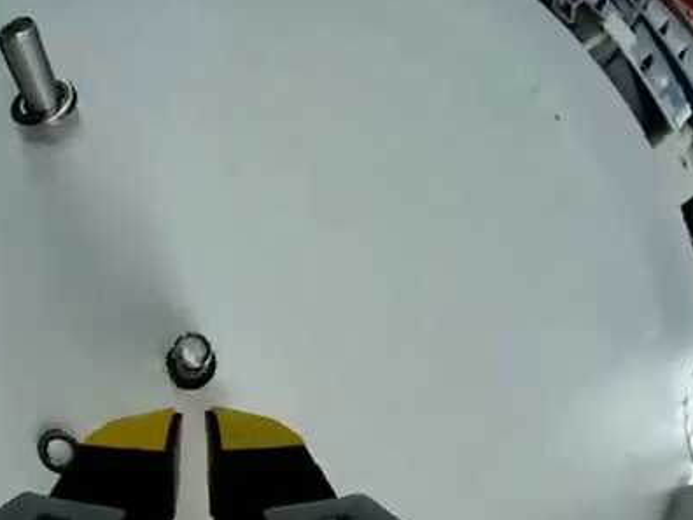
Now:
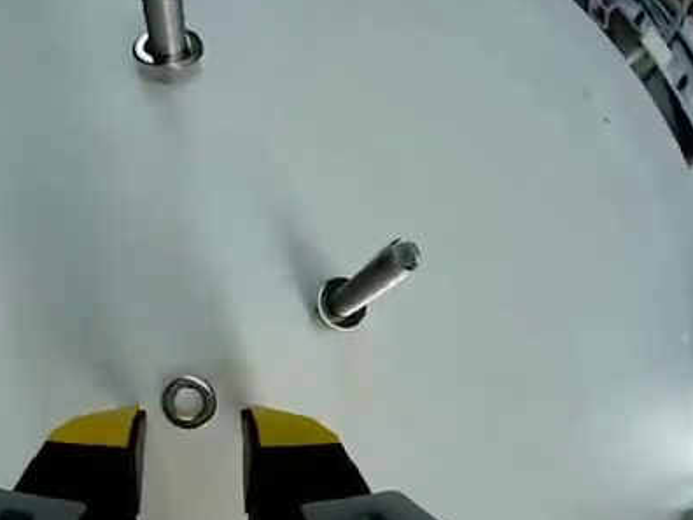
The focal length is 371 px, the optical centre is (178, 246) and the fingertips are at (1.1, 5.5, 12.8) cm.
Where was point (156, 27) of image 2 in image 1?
[26, 86]
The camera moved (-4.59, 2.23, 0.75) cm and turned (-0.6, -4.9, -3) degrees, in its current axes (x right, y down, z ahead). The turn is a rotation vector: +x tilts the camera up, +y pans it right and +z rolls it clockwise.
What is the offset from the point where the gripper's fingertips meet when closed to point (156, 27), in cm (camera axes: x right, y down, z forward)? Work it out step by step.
Same point in image 1: (26, 86)
Lens distortion: too large to triangulate
Depth ~ 15.7 cm
Right of the camera ~ -1.1 cm
Down from the camera ~ -10.6 cm
From the fingertips = (right, down, depth) - fingertips = (-1.1, -10.6, 15.7) - (1.1, 5.5, 12.8) = (-2.2, -16.1, 2.9) cm
Between the fingers? no
